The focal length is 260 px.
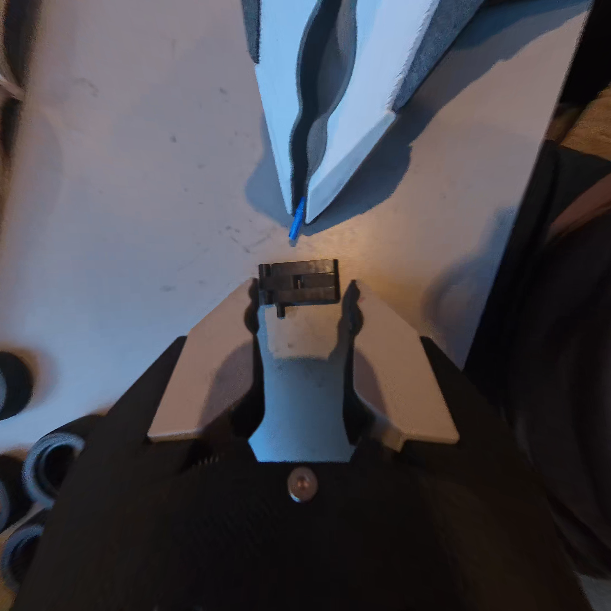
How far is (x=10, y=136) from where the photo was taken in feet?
0.538

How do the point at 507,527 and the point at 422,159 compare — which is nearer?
the point at 507,527

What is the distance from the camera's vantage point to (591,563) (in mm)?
231

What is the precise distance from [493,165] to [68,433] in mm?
282

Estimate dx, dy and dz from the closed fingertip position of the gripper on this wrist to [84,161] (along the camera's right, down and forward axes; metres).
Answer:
(-0.139, -0.076, 0.010)

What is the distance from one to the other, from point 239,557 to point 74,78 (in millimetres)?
259

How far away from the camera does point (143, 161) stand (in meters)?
0.161

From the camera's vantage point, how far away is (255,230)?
0.157m

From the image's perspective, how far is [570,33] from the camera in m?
0.149

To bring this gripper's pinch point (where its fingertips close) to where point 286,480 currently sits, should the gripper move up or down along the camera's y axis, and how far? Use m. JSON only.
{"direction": "down", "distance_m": 0.050}

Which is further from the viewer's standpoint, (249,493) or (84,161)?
(84,161)

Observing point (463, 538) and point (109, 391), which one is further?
point (109, 391)

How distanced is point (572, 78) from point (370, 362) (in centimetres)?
105.9

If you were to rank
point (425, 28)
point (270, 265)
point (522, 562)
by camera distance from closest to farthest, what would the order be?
1. point (522, 562)
2. point (425, 28)
3. point (270, 265)

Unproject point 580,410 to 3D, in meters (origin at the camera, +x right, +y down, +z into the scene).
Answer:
(0.178, 0.068, 0.166)

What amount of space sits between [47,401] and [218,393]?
6.58 inches

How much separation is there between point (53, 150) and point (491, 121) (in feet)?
0.885

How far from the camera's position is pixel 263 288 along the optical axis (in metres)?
0.150

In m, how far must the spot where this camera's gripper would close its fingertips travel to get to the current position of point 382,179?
0.076

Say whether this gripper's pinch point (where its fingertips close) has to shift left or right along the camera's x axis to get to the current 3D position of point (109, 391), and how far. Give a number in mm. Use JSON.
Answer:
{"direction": "left", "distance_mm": 122}

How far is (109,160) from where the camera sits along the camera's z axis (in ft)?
0.529

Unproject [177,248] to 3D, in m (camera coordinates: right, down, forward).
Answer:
(-0.080, -0.036, 0.159)

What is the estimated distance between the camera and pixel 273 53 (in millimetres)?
101

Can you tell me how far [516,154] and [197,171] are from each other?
19.1 centimetres

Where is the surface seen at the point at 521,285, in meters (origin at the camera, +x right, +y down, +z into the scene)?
(0.193, -0.017, 0.229)

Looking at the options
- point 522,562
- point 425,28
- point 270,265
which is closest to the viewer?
point 522,562

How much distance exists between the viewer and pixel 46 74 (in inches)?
6.44
